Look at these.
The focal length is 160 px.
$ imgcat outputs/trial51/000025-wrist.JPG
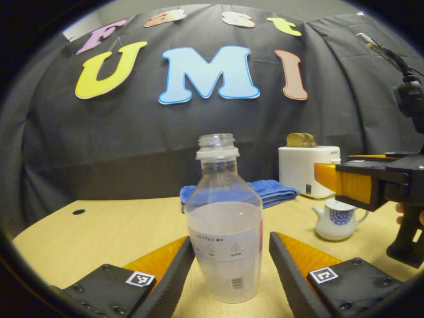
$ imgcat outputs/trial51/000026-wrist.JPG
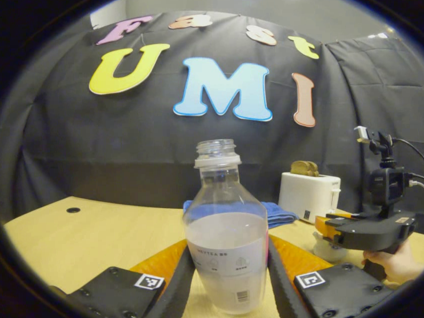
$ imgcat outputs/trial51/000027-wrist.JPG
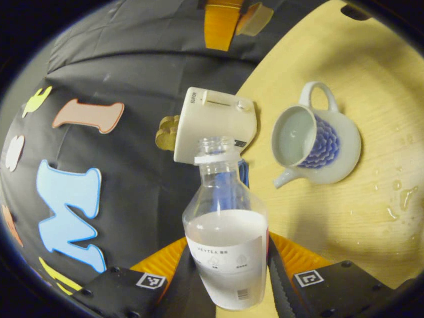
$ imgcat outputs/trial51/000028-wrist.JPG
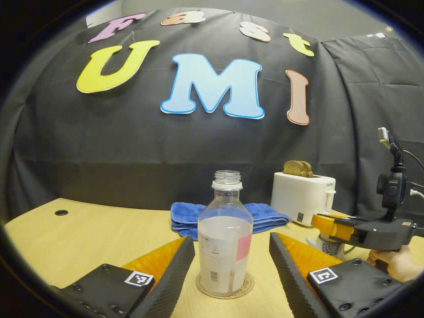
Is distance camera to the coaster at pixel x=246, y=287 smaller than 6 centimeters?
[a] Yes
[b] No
[b]

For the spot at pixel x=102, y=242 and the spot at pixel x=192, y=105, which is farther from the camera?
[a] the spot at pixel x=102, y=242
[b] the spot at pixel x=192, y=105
[b]

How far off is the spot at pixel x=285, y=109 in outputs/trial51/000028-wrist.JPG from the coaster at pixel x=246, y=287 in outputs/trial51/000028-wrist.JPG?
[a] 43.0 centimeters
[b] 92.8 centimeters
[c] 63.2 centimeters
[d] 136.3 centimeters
[c]

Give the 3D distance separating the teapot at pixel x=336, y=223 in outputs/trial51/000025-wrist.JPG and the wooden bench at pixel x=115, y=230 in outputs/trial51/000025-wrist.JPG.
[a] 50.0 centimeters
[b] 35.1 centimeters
[a]

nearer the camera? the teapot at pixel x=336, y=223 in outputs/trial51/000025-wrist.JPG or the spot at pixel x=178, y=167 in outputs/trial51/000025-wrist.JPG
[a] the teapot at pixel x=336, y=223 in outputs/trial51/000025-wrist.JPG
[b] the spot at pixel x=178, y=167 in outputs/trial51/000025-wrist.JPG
[a]

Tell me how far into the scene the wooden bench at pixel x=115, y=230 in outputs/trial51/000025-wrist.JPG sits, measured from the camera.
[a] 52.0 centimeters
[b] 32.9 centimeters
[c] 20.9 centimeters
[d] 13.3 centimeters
[b]

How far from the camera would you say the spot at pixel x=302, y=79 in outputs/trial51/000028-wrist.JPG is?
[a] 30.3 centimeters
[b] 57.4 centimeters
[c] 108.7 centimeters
[b]

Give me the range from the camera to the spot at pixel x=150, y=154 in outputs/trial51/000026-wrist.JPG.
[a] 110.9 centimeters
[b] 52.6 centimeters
[b]

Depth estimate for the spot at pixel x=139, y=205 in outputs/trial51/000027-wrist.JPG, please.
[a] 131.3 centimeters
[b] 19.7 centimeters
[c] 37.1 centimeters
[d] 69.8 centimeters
[c]

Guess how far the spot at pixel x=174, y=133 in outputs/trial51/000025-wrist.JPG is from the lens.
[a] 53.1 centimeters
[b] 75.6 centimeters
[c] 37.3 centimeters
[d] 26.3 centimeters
[a]

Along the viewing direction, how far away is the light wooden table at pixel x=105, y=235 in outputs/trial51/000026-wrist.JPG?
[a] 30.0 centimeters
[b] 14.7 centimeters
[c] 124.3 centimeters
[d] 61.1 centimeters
[a]

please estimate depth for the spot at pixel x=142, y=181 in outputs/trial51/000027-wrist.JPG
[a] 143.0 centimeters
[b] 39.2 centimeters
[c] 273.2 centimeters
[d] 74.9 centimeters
[b]

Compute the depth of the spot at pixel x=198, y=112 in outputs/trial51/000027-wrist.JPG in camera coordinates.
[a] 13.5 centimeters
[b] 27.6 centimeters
[b]

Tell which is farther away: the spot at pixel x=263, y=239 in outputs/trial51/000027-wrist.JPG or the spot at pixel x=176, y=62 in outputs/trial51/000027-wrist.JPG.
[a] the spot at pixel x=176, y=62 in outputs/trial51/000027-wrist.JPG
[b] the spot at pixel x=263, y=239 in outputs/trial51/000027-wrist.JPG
[a]

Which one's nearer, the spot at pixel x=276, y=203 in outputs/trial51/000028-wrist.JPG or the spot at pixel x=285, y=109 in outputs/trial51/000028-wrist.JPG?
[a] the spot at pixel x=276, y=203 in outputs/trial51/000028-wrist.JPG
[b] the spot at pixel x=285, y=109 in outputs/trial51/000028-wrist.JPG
[a]

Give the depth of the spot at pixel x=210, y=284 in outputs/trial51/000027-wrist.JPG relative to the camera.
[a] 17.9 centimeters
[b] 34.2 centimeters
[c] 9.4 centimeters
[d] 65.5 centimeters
[c]

